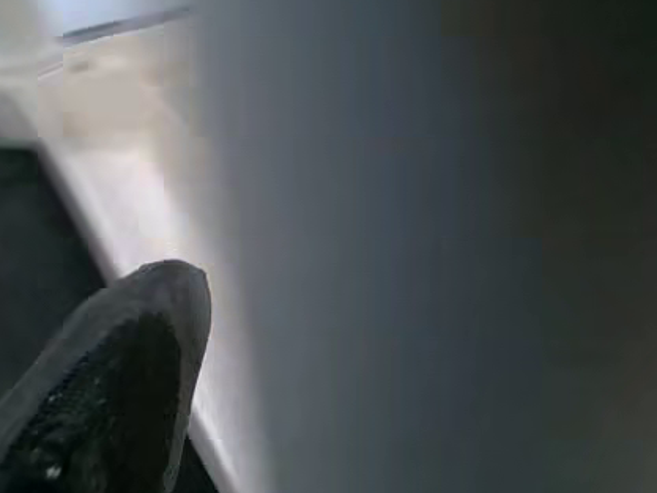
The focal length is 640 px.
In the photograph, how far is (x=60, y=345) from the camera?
76 mm

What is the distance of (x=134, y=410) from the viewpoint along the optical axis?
0.070 meters

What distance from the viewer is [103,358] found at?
7.0 centimetres

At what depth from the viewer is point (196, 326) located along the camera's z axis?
88 millimetres

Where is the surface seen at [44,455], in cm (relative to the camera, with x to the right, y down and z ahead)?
(-2.7, 2.0, 6.3)

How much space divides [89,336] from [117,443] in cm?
1.3

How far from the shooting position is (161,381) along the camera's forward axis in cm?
7.7

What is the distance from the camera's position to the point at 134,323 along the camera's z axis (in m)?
0.076

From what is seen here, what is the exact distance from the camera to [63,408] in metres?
0.064

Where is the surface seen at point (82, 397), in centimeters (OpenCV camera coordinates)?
(-2.4, 1.5, 6.5)

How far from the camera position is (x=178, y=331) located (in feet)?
0.274

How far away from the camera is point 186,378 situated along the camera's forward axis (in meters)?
0.088

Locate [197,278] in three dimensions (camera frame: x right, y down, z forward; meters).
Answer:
(-0.019, 0.005, 0.093)
